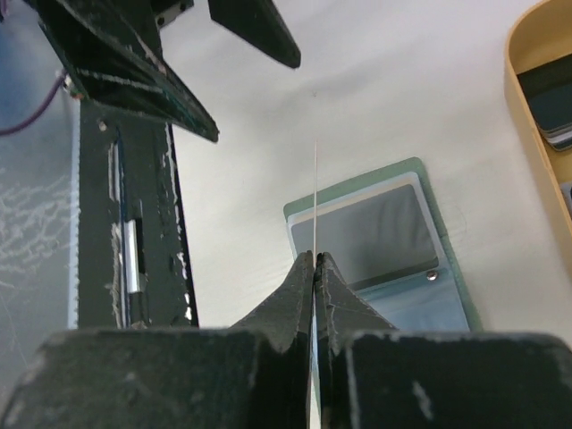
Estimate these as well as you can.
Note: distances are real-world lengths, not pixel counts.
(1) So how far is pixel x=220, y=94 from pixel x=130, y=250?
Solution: Around 16.7 cm
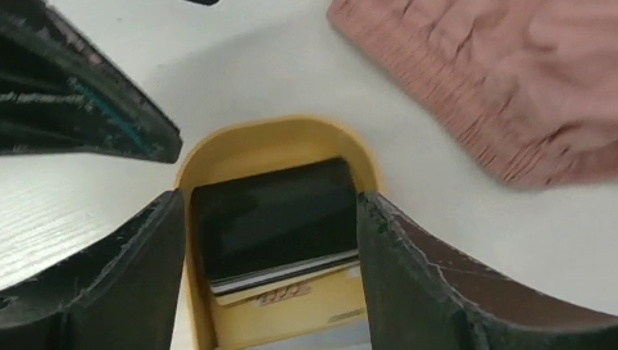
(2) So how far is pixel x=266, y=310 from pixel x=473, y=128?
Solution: Around 14.9 cm
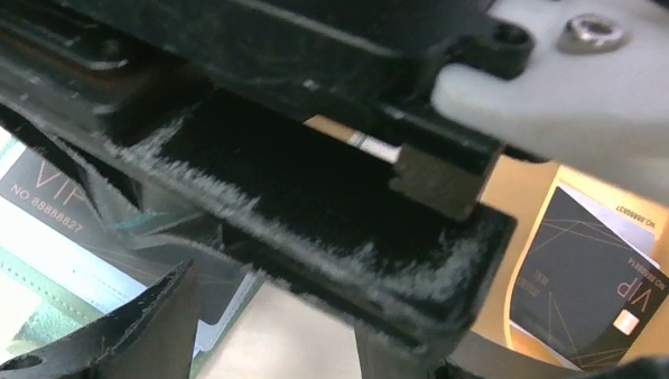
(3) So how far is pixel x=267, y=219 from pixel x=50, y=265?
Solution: Around 14.1 cm
